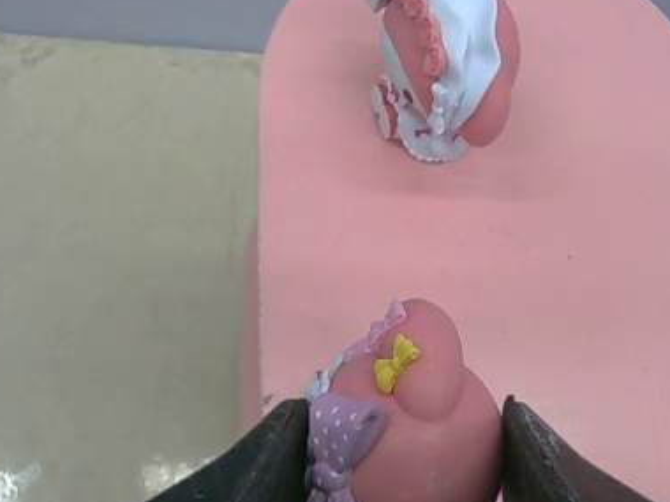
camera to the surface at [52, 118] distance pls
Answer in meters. Approximately 0.617 m.
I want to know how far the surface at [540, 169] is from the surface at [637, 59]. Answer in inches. Approximately 2.7 in.
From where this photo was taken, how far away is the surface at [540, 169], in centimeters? Approximately 23.8 cm.
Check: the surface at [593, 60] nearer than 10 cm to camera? No.
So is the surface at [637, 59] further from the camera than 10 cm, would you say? Yes.
